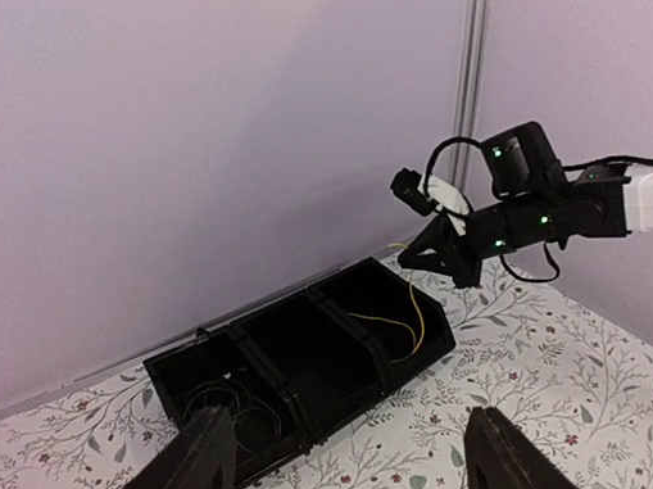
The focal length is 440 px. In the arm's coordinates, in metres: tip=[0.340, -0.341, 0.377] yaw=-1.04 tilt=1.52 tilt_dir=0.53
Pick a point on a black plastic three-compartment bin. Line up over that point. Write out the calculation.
Black plastic three-compartment bin: pixel (273, 380)
Where the gripper would land: below the picture
Error right in the picture: about -0.064 m
Error up in the picture: about 0.244 m
Picture right, in the arm's axes = (cos(yaw), sin(yaw)) = (cos(-1.04), sin(-1.04)) = (0.506, -0.862)
Picture up, in the arm's axes = (-sin(yaw), cos(yaw)) = (0.862, 0.506)
Move = error right * picture right + error up * picture up = -0.064 * (0.506, -0.862) + 0.244 * (0.862, 0.506) = (0.178, 0.179) m
New position = tip + move = (0.340, -0.341) + (0.178, 0.179) = (0.518, -0.162) m
Distance to move = sqrt(0.178^2 + 0.179^2) = 0.252 m
Lined up to begin with (within 0.02 m)? 0.252 >= 0.02, so no
